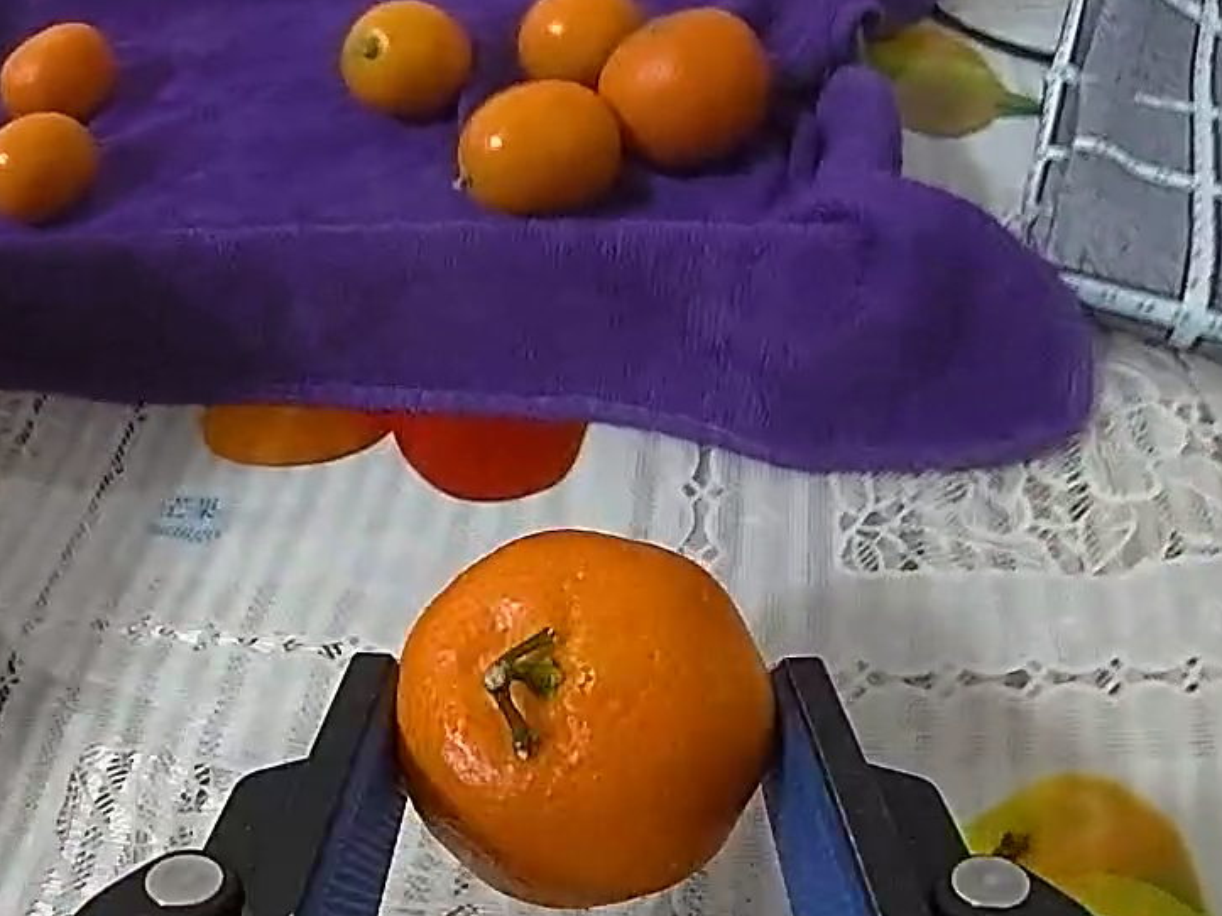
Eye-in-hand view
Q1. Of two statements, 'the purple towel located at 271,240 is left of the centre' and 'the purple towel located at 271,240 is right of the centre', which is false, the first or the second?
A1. the second

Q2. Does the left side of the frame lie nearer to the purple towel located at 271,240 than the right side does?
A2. yes

